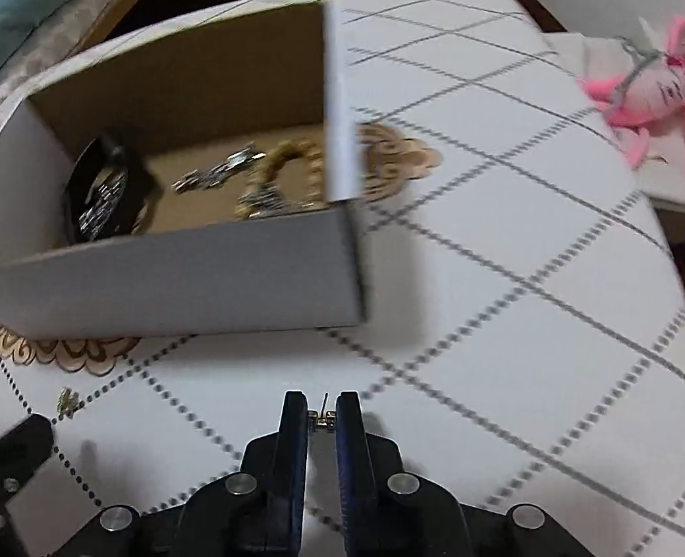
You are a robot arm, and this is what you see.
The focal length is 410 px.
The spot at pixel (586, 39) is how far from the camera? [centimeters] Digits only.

59.3

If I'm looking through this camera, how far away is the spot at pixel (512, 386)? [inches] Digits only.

5.2

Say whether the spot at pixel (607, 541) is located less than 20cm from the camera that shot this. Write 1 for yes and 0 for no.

1

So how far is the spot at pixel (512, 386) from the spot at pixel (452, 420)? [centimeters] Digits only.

2.5

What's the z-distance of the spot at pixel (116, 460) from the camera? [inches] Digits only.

5.2

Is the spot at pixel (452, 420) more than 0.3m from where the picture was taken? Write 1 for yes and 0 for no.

0

